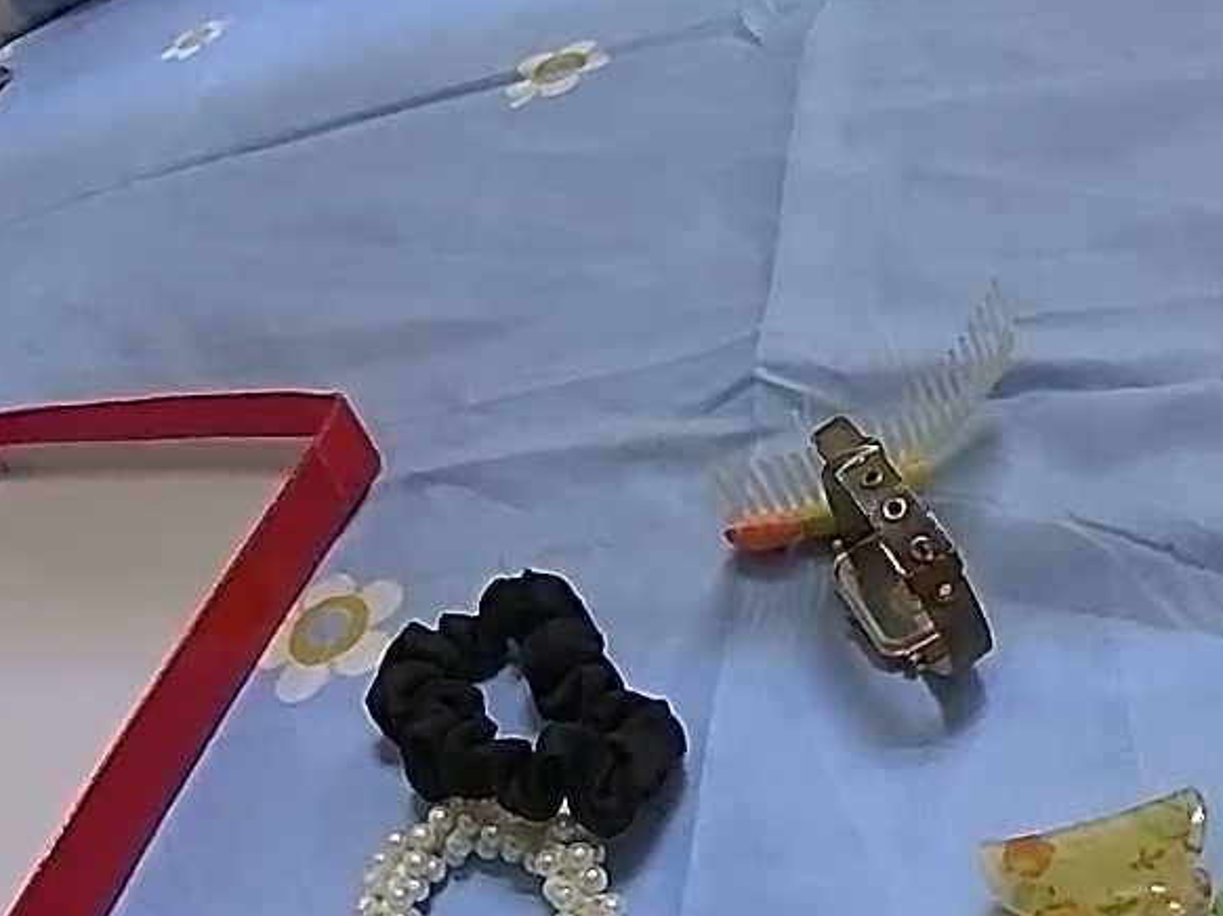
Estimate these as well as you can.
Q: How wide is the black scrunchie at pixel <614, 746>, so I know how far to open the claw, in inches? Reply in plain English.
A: The real width of the black scrunchie at pixel <614, 746> is roughly 2 inches.
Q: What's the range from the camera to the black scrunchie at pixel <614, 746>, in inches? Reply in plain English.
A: The camera depth at the black scrunchie at pixel <614, 746> is 11 inches.
